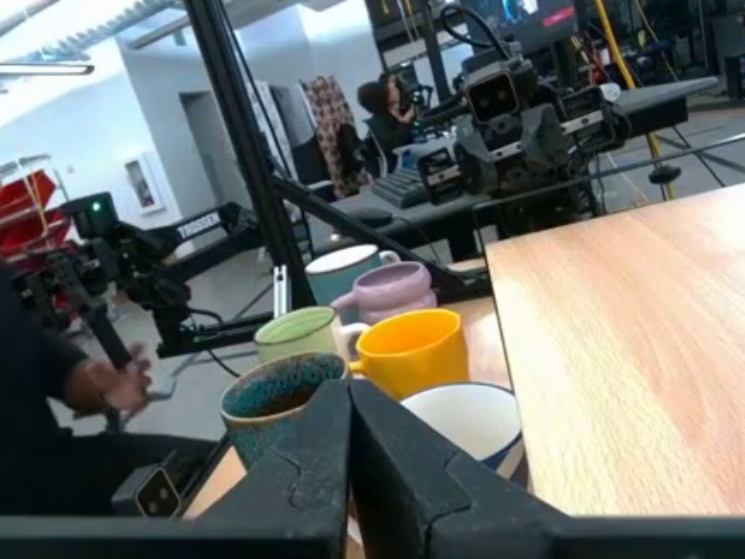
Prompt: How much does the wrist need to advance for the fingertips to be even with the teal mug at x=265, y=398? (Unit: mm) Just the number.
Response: 298

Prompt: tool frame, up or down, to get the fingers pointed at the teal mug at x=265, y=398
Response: down

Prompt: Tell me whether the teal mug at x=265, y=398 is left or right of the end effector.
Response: left

